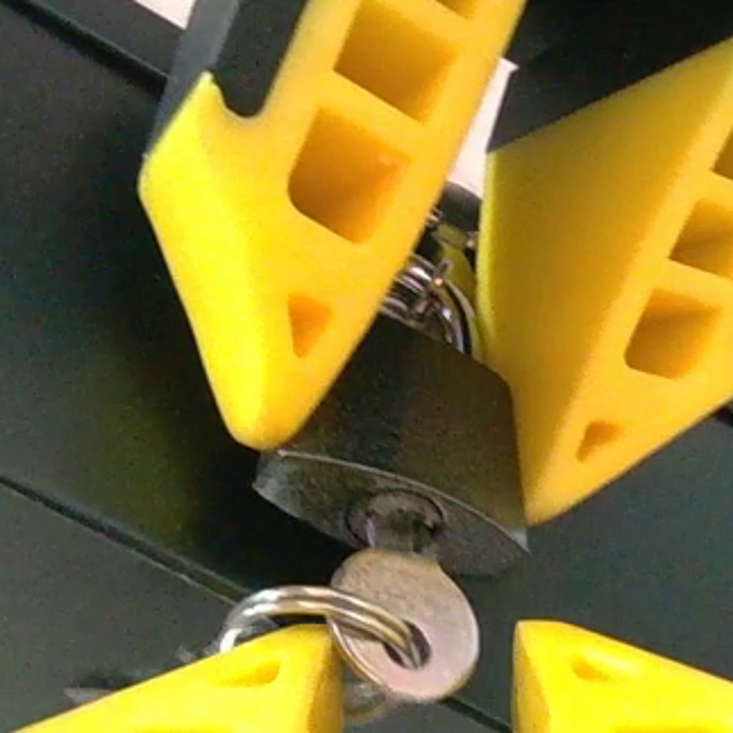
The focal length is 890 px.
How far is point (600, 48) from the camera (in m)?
0.129
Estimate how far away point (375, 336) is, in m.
0.108
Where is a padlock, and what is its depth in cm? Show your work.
Position in the image: (391, 457)
Opposite edges: (323, 404), (522, 513)
Size in the image = √((522 − 323)² + (513 − 404)²) = 227 px
Actual size ≈ 2.6 cm
Distance from the camera = focal length × actual size / size in the image = 890 × 2.6 / 227 = 10.2 cm
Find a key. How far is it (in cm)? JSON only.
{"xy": [414, 616], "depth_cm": 9.3}
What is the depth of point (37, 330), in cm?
11.2
